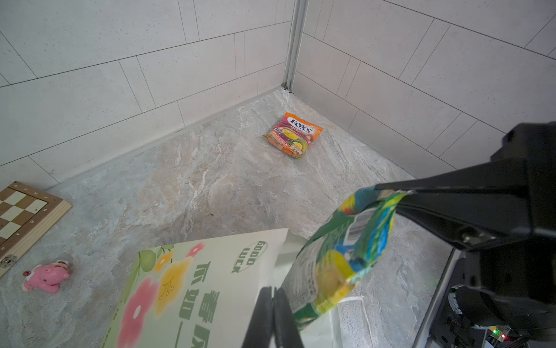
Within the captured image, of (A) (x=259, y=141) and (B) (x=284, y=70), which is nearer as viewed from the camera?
(A) (x=259, y=141)

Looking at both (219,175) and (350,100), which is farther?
(350,100)

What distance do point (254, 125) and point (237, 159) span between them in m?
0.155

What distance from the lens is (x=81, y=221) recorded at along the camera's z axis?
0.410 meters

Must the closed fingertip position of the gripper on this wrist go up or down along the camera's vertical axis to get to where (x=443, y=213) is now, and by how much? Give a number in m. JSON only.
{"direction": "up", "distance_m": 0.033}

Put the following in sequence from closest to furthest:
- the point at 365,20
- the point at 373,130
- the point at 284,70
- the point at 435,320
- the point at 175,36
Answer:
the point at 435,320 → the point at 175,36 → the point at 365,20 → the point at 373,130 → the point at 284,70

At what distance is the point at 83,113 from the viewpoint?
0.429 meters

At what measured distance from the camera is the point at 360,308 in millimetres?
370

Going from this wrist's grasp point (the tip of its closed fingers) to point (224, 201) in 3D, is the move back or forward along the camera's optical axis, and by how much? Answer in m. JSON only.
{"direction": "forward", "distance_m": 0.376}

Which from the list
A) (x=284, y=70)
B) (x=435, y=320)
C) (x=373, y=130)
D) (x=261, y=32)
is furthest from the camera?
(x=284, y=70)

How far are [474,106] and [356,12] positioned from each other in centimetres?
38.6

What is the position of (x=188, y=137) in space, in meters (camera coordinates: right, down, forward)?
(-0.240, -0.134, 0.580)

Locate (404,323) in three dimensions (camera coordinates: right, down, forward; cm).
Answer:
(25.7, 24.2, 36.4)

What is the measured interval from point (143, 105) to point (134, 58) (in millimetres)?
106

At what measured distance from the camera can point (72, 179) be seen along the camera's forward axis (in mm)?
479

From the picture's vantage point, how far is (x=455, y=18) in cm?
43.1

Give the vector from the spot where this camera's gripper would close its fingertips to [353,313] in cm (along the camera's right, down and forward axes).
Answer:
(16.0, 17.4, 27.0)

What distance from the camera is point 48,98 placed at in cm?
37.8

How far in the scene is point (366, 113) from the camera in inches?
26.06

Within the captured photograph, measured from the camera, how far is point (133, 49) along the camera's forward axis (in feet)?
1.396

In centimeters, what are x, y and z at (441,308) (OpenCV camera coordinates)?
(33.8, 22.3, 37.7)

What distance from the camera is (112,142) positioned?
0.506 m

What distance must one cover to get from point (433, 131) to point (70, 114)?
0.904m

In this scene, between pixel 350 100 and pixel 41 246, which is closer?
pixel 41 246

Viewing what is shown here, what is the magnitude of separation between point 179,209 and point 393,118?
0.668 m

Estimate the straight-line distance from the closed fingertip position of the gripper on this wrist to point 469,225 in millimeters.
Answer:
130

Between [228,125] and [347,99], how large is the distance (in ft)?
1.400
